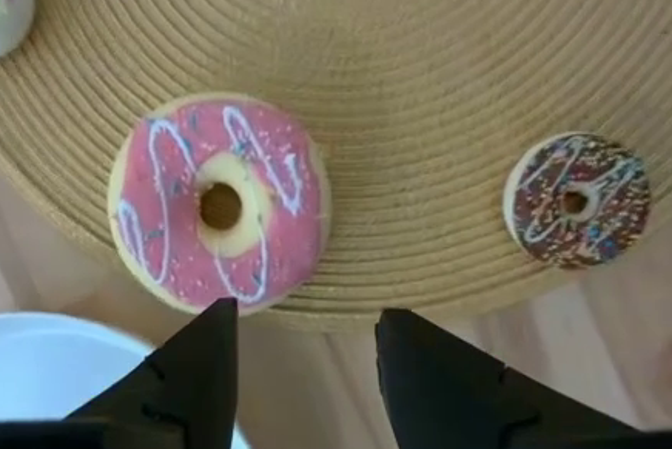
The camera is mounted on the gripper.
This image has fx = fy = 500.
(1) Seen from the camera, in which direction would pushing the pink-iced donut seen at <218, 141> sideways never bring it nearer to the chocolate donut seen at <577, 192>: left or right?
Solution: Left
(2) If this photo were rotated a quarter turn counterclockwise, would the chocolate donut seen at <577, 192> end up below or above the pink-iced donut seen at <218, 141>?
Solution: Above
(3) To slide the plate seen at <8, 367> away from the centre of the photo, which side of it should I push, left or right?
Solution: Right
